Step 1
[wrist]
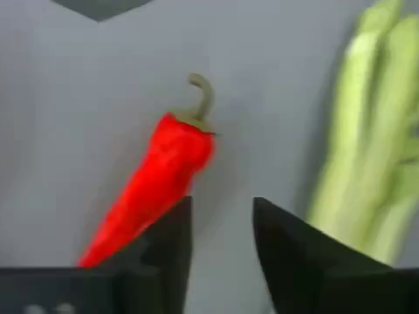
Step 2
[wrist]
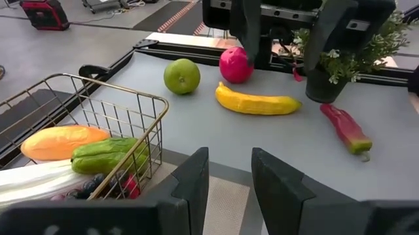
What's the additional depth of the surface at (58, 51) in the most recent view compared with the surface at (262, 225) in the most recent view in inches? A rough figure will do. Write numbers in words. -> Eighty-nine inches
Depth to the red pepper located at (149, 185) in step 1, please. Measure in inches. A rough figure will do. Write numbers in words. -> Five inches
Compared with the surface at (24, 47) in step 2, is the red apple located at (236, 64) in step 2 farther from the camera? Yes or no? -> No
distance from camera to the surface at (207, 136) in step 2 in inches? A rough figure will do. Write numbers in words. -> Fifteen inches
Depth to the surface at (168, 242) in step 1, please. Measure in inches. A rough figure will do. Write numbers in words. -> Three inches
